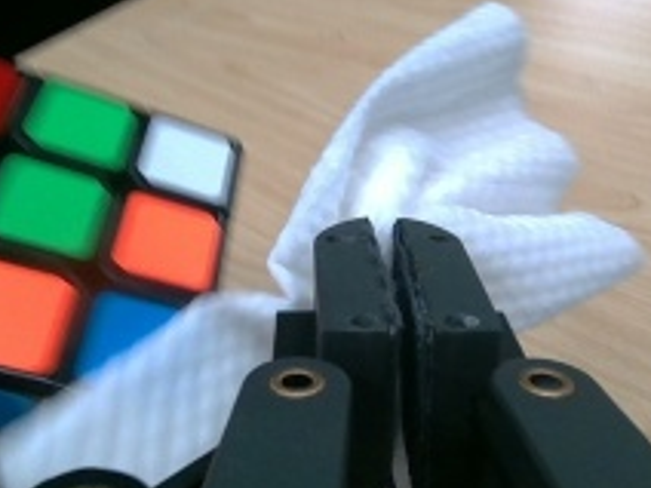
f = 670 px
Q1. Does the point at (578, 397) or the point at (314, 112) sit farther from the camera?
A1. the point at (314, 112)

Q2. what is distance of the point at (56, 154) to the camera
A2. around 4.4 in

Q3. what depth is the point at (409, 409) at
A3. around 3.2 in

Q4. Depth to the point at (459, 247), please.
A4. around 3.7 in

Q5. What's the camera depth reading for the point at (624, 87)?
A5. around 12.7 in

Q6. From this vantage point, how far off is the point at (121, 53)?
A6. around 18.0 in

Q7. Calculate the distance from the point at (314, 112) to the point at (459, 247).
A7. around 10.7 in

